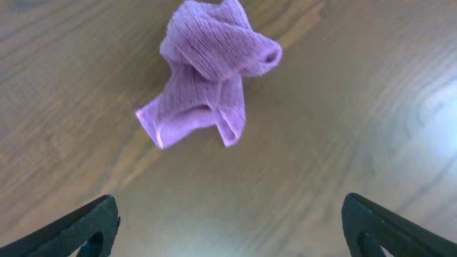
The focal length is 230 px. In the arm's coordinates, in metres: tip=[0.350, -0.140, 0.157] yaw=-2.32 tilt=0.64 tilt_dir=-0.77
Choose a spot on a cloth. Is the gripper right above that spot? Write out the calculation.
Cloth: pixel (215, 52)
Where the gripper would land: (224, 189)
Error right in the image ≈ -0.008 m
Error up in the image ≈ 0.118 m
Image right, in the arm's axes = (cos(yaw), sin(yaw)) = (cos(-2.32), sin(-2.32)) = (-0.681, -0.732)
Image up, in the arm's axes = (-sin(yaw), cos(yaw)) = (0.732, -0.681)
Move = error right × image right + error up × image up = -0.008 × (-0.681, -0.732) + 0.118 × (0.732, -0.681) = (0.092, -0.075) m
Target = tip + move = (0.350, -0.140) + (0.092, -0.075) = (0.442, -0.215) m
Length of the move = √(0.092² + (-0.075)²) = 0.119 m
Lined up (within 0.02 m)? 0.119 ≥ 0.02, so no
